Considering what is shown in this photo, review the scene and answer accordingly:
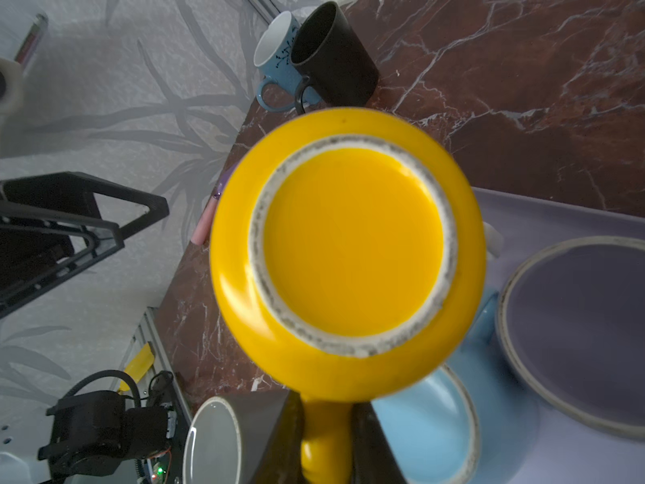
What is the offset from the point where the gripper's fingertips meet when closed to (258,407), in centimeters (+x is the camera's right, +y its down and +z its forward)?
(-4.9, 6.9, 11.7)

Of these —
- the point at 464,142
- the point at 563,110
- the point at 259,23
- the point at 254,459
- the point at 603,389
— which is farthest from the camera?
the point at 259,23

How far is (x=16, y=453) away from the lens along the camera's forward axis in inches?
11.66

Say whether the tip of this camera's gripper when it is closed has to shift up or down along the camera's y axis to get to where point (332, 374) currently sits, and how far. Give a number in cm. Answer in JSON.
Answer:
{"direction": "up", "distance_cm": 2.3}

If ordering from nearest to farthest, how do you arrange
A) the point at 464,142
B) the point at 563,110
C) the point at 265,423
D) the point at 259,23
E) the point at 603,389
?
the point at 603,389 < the point at 265,423 < the point at 563,110 < the point at 464,142 < the point at 259,23

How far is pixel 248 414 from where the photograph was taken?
7.83 inches

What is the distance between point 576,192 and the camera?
20.1 cm

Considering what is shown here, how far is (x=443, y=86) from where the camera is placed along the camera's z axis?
306 mm

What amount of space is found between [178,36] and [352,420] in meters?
0.74

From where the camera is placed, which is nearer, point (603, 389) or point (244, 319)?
point (244, 319)

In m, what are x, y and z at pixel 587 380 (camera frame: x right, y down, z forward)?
(0.108, 0.053, 0.110)

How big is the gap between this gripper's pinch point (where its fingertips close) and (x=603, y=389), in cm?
11.2

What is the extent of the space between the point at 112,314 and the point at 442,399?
755mm

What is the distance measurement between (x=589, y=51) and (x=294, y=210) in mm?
310

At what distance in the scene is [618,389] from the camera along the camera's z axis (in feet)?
0.34

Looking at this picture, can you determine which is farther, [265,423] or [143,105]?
[143,105]

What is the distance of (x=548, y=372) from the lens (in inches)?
4.61

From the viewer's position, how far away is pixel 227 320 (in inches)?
2.85

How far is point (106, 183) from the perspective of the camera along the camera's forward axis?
8.83 inches

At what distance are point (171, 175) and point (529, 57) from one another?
0.66 meters

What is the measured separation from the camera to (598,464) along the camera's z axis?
15.4 centimetres

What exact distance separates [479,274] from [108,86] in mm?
702

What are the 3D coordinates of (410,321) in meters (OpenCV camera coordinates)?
(0.020, 0.017, 0.062)

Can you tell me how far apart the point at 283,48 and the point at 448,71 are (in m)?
0.22

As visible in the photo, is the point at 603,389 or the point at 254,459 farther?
the point at 254,459

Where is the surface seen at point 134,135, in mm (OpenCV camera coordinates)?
(-392, -207, 569)

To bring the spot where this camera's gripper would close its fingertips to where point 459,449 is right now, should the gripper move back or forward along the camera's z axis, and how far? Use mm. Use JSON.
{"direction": "forward", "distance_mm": 21}
